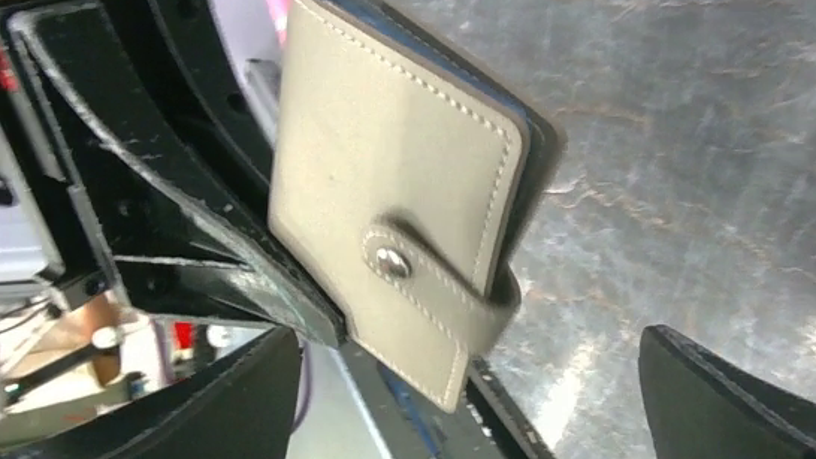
From fingertips to the card holder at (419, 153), what's the distance? Answer in a sentence. It measures 4.4 centimeters.
